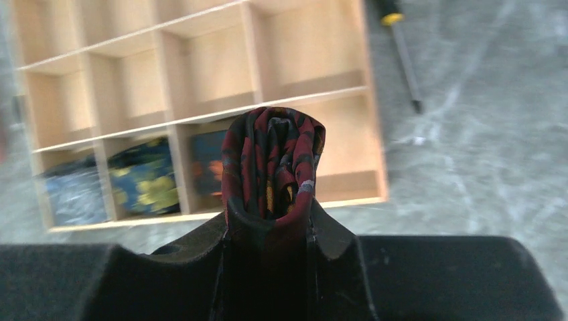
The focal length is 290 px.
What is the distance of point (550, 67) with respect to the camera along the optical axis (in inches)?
10.80

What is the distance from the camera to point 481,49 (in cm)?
28.8

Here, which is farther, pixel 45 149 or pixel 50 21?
pixel 50 21

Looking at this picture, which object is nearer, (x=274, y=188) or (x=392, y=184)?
(x=274, y=188)

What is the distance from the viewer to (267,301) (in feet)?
0.32

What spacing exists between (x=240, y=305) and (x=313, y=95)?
0.22m

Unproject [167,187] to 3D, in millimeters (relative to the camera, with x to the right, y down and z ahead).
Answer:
(-138, 32, 329)

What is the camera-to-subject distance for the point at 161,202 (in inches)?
13.07

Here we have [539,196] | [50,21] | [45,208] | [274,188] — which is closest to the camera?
[274,188]

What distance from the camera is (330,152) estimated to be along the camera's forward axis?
33.1 centimetres

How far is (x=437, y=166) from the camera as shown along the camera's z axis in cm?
30.7

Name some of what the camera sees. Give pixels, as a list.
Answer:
- rolled maroon floral fabric tie (274, 158)

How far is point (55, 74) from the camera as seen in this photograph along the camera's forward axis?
16.22 inches

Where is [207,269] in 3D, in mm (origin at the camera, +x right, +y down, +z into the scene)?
(-17, 23, 61)

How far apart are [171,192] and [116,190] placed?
80mm

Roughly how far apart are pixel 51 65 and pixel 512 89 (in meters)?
0.55

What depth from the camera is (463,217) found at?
0.998 feet

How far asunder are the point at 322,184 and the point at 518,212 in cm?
20.1
